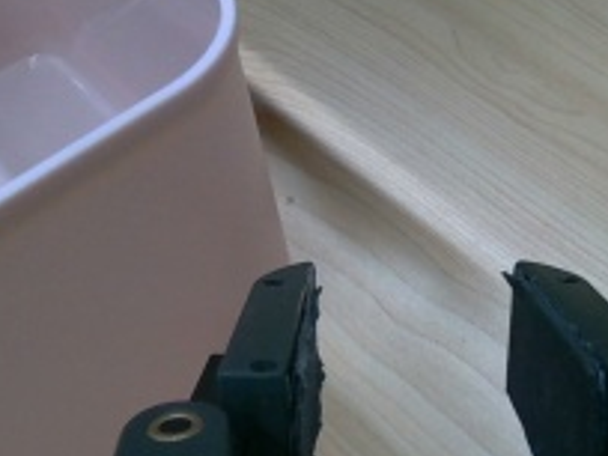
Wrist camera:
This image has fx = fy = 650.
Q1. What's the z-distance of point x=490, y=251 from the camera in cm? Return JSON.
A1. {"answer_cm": 24.0}

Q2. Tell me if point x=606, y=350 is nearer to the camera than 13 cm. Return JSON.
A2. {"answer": true}

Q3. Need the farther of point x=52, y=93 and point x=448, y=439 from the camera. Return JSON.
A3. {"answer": "point x=52, y=93"}

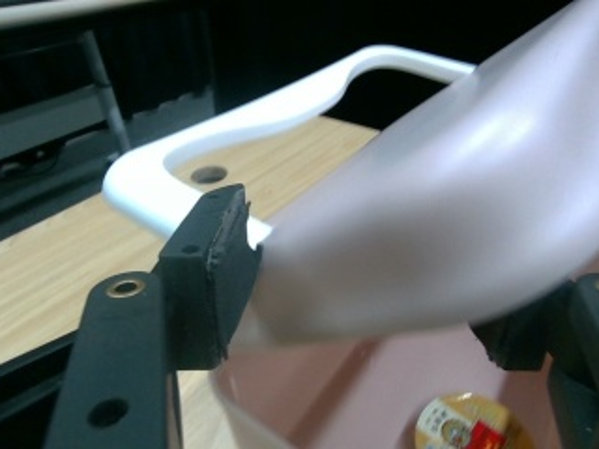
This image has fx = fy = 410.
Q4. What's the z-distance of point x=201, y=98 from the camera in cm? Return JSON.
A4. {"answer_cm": 253.1}

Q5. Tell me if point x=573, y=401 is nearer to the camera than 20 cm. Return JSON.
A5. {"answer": true}

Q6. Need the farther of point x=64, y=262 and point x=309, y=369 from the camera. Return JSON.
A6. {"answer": "point x=64, y=262"}

